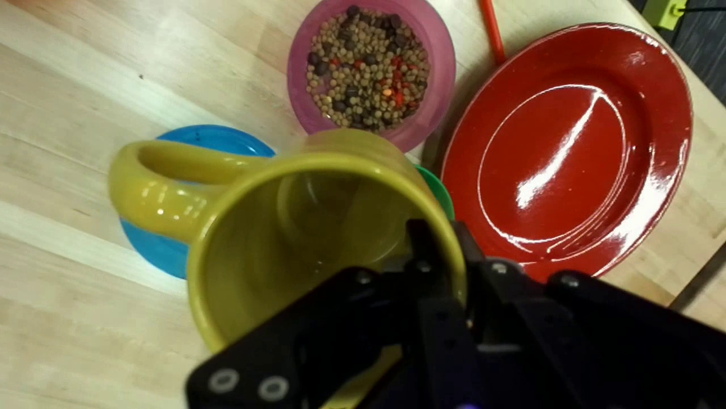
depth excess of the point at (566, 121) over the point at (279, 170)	25.5 cm
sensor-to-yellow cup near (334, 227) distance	22.7 cm
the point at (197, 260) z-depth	13.5 cm
